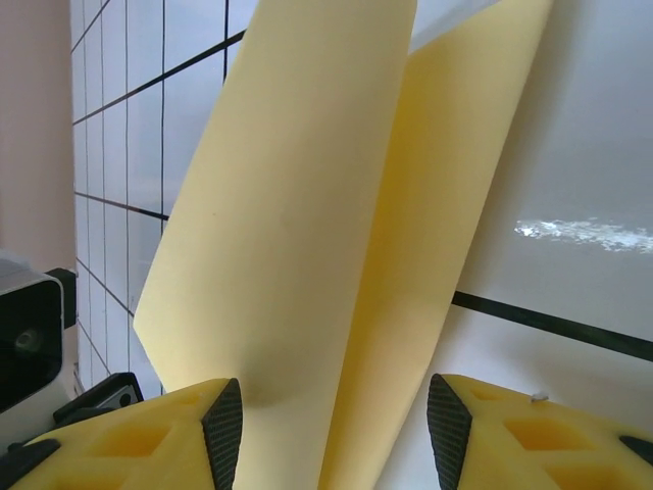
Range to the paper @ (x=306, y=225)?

0.099 metres

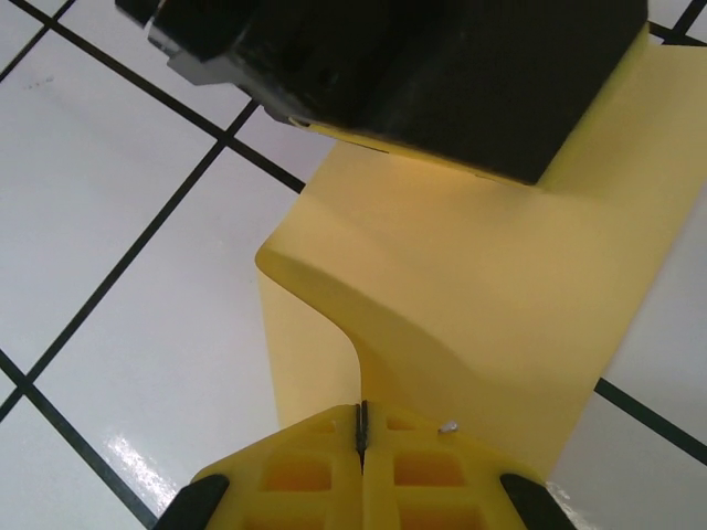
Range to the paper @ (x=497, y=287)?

0.118 metres

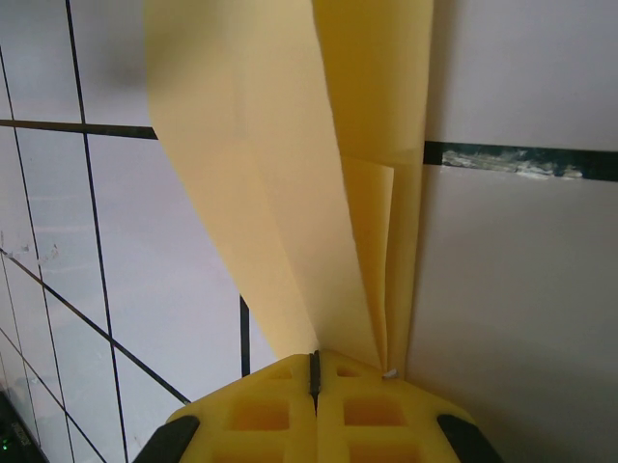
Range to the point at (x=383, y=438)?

0.057 metres

